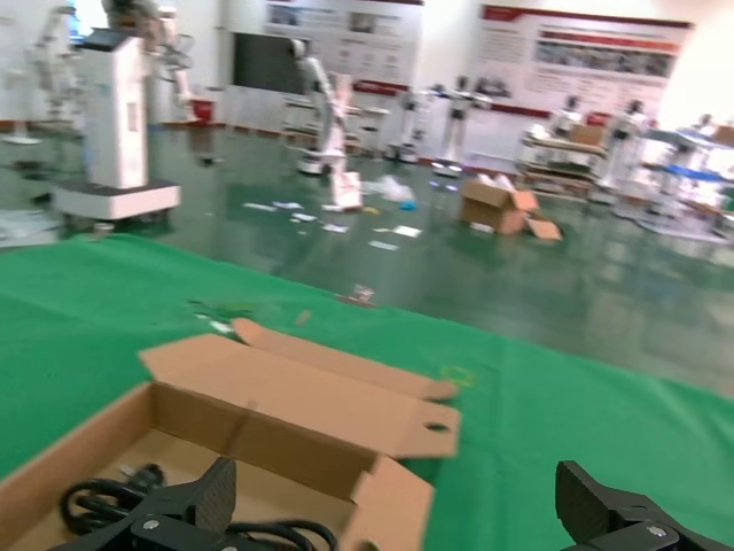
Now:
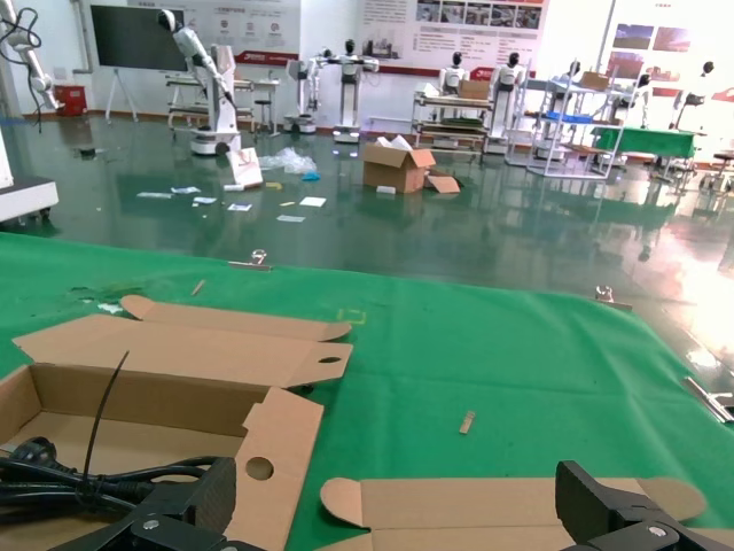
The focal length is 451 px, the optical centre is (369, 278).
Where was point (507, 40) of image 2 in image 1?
[630, 87]
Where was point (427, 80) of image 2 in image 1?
[536, 121]
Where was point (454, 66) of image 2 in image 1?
[568, 108]
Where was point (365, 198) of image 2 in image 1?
[459, 233]
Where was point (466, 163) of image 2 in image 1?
[568, 209]
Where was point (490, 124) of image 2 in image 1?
[600, 172]
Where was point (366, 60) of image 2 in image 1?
[476, 96]
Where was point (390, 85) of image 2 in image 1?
[497, 123]
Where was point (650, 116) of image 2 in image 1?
out of view
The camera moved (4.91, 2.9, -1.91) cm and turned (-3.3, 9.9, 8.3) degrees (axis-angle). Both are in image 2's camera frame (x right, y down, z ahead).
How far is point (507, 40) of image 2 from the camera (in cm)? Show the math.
Match in image 1: (630, 87)
Lens distortion: small
With the camera's turn undone = (630, 87) rotated by (3.3, -9.9, -8.3) degrees = (511, 42)
Disparity in x = 511 - 507 = 4 px, too small to triangulate
Depth by eye ≈ 515.0 cm
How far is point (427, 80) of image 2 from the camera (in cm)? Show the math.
Match in image 1: (536, 121)
Lens distortion: small
With the camera's turn undone = (536, 121) rotated by (3.3, -9.9, -8.3) degrees = (430, 82)
Disparity in x = 430 - 427 = 3 px, too small to triangulate
Depth by eye ≈ 535.8 cm
